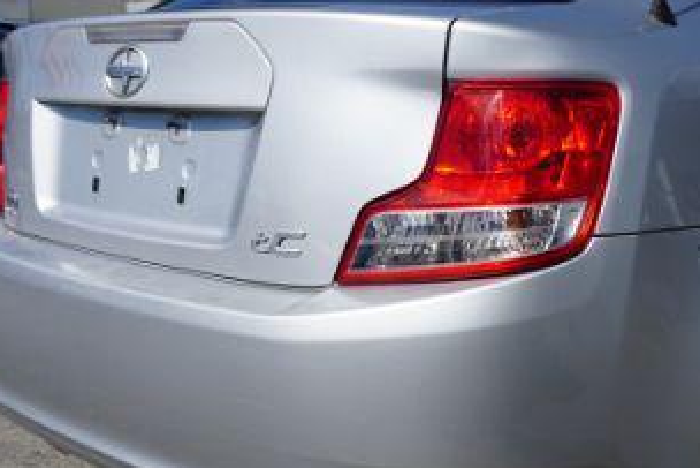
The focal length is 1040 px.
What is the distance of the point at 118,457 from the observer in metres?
1.88

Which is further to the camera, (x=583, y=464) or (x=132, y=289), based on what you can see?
(x=132, y=289)

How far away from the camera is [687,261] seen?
4.90ft

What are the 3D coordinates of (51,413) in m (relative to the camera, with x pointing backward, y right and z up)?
(-2.02, -0.55, -0.34)

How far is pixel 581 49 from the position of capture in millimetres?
1484

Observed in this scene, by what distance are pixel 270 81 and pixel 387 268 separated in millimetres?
368

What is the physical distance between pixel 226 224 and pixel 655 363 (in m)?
0.72

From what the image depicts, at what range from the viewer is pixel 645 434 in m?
1.48

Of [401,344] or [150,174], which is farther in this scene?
[150,174]

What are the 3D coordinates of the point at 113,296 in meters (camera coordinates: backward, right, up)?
(-1.81, -0.39, -0.11)

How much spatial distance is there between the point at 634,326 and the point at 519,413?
0.21 meters

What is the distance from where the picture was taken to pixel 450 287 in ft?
4.75

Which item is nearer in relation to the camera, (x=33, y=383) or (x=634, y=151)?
(x=634, y=151)

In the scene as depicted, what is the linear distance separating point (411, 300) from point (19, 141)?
1109mm

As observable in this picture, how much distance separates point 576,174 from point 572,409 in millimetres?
333

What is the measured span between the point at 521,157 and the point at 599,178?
0.11 m

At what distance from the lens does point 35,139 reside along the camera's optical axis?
2174 mm

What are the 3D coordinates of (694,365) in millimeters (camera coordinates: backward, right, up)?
(-1510, 519, -198)

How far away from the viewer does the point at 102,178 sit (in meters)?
2.00

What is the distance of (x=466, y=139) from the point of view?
58.0 inches

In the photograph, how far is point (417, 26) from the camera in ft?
5.01
